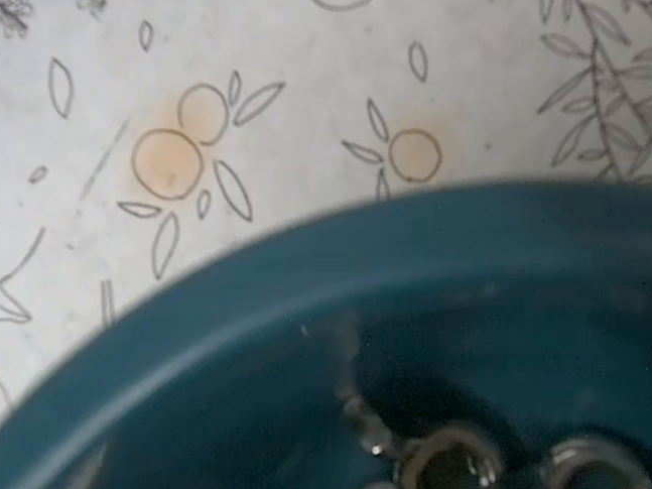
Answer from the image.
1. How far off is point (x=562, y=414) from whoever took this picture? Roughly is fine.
9 centimetres
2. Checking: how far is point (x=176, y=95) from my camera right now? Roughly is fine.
12 centimetres
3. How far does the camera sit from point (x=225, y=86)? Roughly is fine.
12 centimetres
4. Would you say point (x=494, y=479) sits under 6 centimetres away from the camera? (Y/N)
N
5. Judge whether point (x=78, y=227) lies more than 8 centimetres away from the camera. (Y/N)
Y
